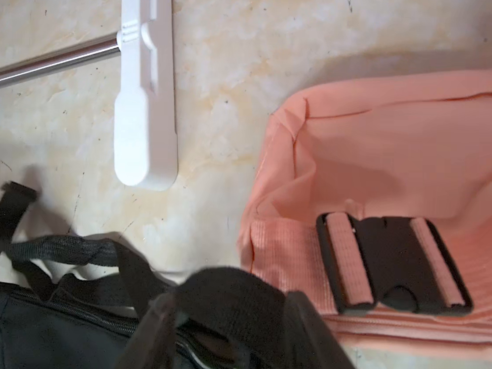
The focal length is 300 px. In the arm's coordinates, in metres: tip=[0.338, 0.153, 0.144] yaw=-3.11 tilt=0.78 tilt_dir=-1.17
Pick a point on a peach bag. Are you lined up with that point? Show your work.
Peach bag: at (420, 146)
Going straight down, the gripper lands at: (261, 294)
Error right in the image ≈ 0.086 m
Error up in the image ≈ 0.074 m
Image right, in the arm's axes = (cos(yaw), sin(yaw)) = (cos(-3.11), sin(-3.11)) = (-1.000, -0.032)
Image up, in the arm's axes = (-sin(yaw), cos(yaw)) = (0.032, -1.000)
Move = error right × image right + error up × image up = 0.086 × (-1.000, -0.032) + 0.074 × (0.032, -1.000) = (-0.084, -0.077) m
New position = tip + move = (0.338, 0.153) + (-0.084, -0.077) = (0.254, 0.076) m
Length of the move = √((-0.084)² + (-0.077)²) = 0.114 m
Lined up (within 0.02 m)? 0.114 ≥ 0.02, so no
